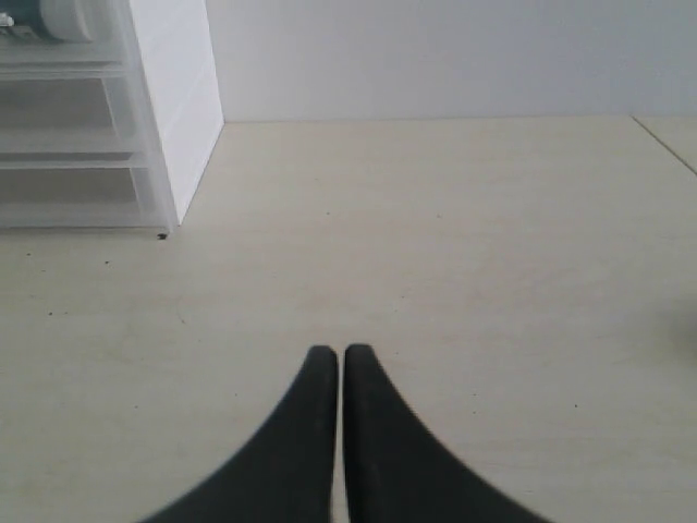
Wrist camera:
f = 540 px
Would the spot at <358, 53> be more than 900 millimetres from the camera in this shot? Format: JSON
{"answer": false}
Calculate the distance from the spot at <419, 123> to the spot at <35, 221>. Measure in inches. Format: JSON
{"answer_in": 17.1}
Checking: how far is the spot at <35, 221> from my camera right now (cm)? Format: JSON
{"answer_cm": 47.8}
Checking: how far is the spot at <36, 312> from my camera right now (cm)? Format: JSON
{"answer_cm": 39.7}
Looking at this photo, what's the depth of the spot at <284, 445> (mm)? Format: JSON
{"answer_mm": 77}
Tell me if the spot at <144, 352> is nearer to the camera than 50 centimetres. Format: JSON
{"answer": true}
